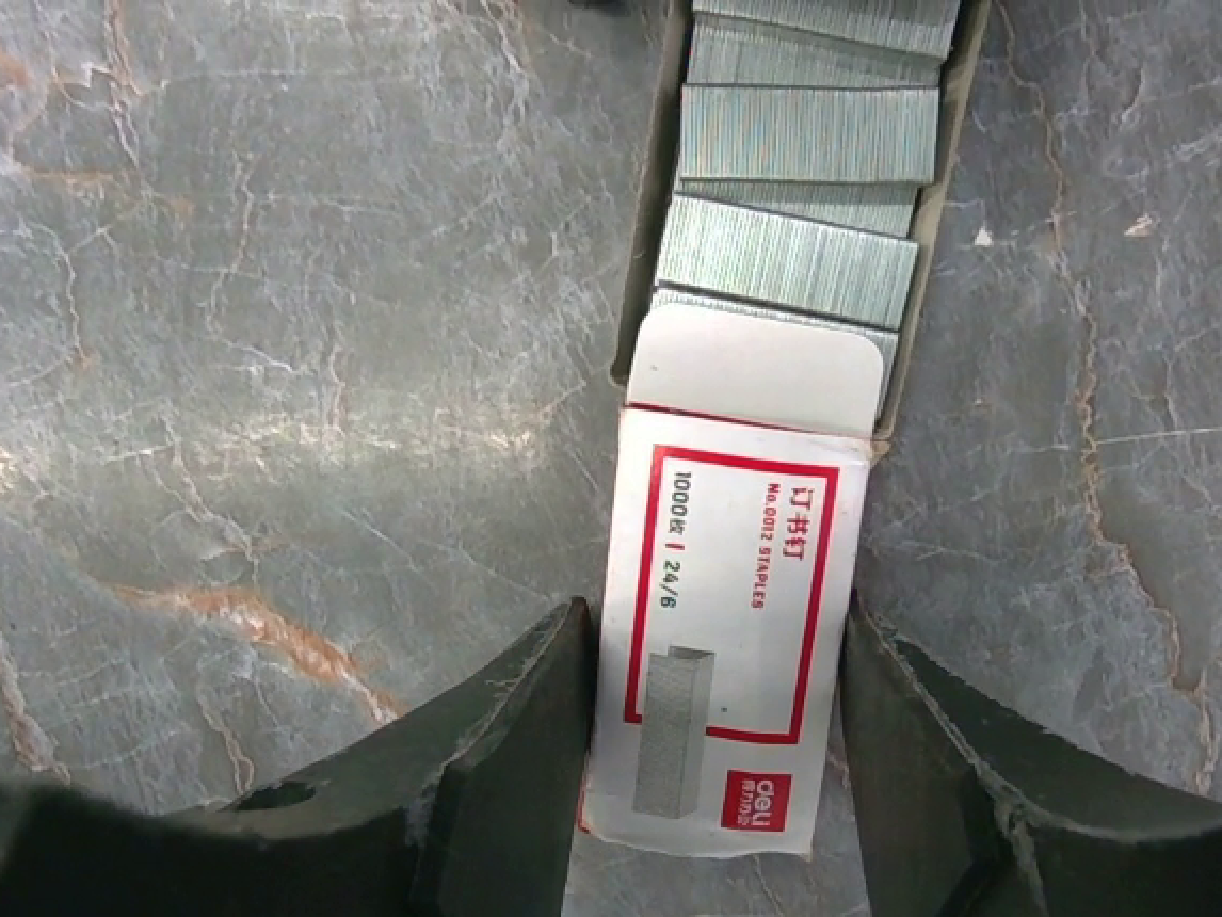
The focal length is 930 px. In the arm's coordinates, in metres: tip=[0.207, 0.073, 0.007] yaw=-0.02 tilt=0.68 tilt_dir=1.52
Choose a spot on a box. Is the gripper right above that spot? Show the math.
Box: at (743, 470)
Going straight down, the gripper lands at: (712, 618)
Gap right in the image ~ 0.004 m
Gap up in the image ~ 0.026 m
Image right, in the arm's axes = (cos(yaw), sin(yaw)) = (cos(-0.02), sin(-0.02)) = (1.000, -0.020)
Image up, in the arm's axes = (-sin(yaw), cos(yaw)) = (0.020, 1.000)
Move = gap right * image right + gap up * image up = 0.004 * (1.000, -0.020) + 0.026 * (0.020, 1.000) = (0.005, 0.026) m
Goal = tip + move = (0.207, 0.073) + (0.005, 0.026) = (0.212, 0.099) m
Length of the move = sqrt(0.005**2 + 0.026**2) = 0.026 m
Lined up (within 0.02 m)? 0.026 >= 0.02, so no
